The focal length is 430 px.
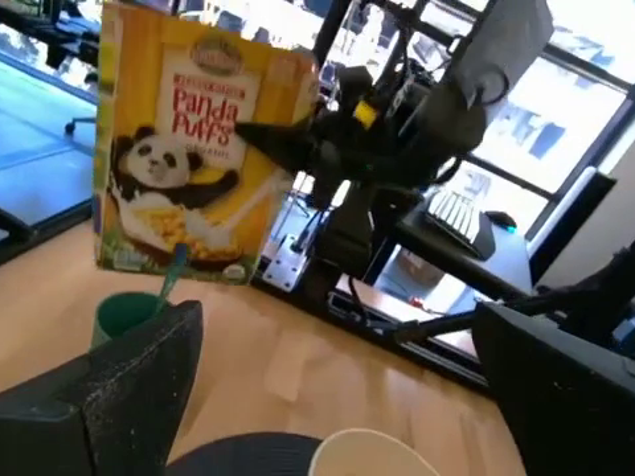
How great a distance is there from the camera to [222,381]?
0.485m

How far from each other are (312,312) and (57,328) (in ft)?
1.177

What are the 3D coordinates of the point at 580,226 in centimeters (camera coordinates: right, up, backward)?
(141.6, 6.0, -237.1)

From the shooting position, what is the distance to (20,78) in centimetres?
326.6

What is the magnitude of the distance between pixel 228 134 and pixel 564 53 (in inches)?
132.86

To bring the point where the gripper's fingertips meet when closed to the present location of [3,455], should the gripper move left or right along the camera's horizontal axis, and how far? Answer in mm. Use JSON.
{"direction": "left", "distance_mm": 38}

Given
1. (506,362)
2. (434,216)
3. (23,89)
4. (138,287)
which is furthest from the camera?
(23,89)

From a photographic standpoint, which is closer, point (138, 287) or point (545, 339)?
point (545, 339)

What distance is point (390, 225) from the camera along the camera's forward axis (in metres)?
1.055

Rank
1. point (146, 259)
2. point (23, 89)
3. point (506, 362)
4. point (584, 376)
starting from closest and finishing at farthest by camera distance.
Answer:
point (584, 376) < point (506, 362) < point (146, 259) < point (23, 89)

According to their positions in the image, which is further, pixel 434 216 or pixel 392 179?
pixel 434 216

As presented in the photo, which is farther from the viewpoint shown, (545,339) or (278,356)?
(278,356)

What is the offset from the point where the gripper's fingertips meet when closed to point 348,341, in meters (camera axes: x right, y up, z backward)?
(0.042, -0.139, -0.548)

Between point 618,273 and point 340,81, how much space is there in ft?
1.505

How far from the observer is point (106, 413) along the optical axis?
62mm

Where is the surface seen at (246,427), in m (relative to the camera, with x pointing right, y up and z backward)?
(-0.075, -0.200, -0.445)

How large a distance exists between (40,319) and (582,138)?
3623 mm

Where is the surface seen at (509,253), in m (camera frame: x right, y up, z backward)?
(0.526, -0.042, -1.198)

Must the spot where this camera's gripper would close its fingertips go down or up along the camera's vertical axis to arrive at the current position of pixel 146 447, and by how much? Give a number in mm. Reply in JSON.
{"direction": "down", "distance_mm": 18}

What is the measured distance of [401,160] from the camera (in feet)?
1.434

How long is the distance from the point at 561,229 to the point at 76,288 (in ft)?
8.234

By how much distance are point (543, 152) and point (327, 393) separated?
3314 mm

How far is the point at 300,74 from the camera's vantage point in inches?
15.55

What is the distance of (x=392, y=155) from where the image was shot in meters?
0.437

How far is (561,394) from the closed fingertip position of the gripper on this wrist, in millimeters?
51

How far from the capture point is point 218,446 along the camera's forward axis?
410mm

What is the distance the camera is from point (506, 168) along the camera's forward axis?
3361 millimetres
